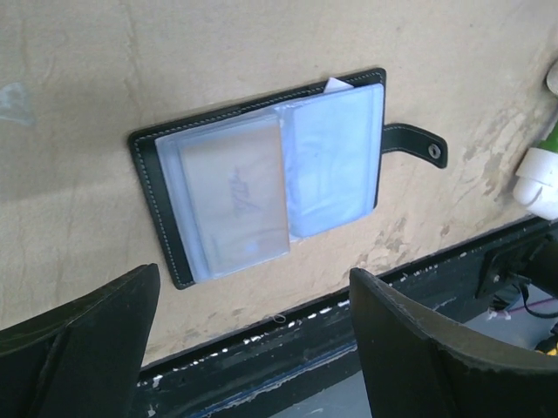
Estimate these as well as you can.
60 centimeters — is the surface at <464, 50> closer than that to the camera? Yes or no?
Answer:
Yes.
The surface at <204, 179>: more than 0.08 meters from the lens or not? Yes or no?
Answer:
Yes.
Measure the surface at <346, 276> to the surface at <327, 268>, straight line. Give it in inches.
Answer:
1.1 inches.
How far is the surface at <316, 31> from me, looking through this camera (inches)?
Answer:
7.9 inches.
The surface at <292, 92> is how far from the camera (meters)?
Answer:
0.209 meters.
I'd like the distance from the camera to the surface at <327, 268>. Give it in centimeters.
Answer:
30.3 centimeters.
